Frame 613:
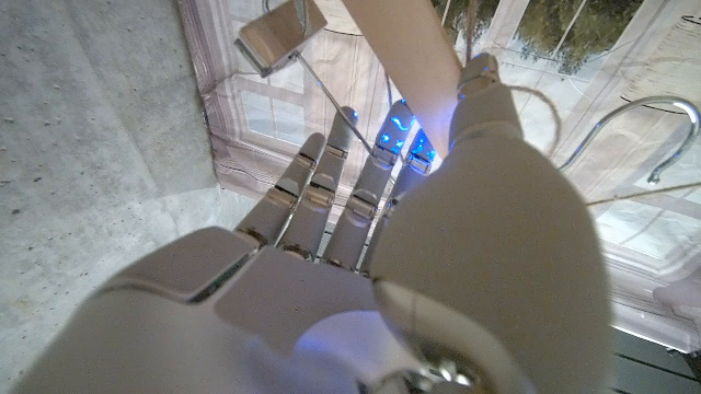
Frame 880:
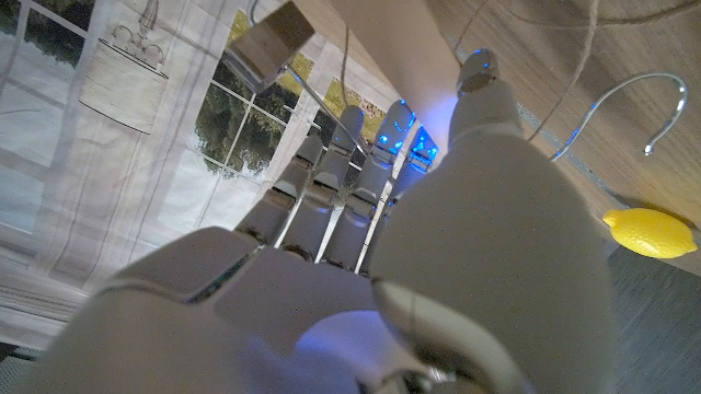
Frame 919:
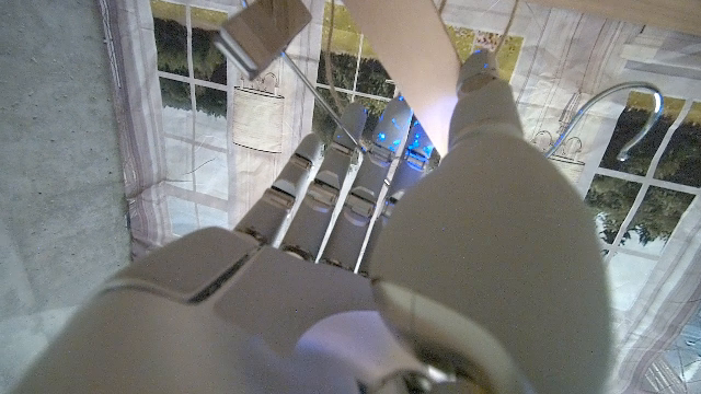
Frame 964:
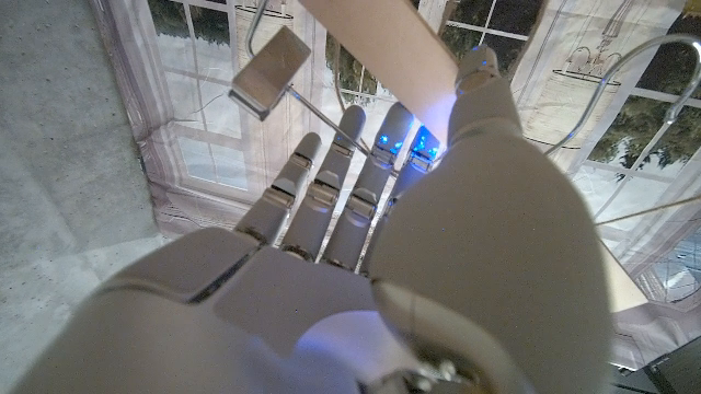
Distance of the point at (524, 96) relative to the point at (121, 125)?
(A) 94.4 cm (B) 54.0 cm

(A)

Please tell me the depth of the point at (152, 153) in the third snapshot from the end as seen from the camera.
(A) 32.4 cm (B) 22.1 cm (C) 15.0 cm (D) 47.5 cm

(D)

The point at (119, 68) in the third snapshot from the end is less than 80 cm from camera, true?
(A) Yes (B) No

(A)

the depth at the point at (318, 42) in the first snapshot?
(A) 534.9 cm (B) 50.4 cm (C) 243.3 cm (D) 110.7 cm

(B)

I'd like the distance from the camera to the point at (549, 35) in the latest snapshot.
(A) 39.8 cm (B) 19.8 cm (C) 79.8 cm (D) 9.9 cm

(A)

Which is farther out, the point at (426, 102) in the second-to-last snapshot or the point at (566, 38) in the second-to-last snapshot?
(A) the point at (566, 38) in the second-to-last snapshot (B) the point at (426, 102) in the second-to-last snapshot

(A)

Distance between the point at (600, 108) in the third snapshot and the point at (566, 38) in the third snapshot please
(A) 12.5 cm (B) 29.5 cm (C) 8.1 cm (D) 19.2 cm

(A)

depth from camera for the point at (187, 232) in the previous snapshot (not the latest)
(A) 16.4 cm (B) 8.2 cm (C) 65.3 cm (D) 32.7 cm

(C)

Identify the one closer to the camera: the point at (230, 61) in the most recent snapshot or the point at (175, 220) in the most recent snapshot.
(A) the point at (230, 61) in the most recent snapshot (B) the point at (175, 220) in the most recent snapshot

(A)

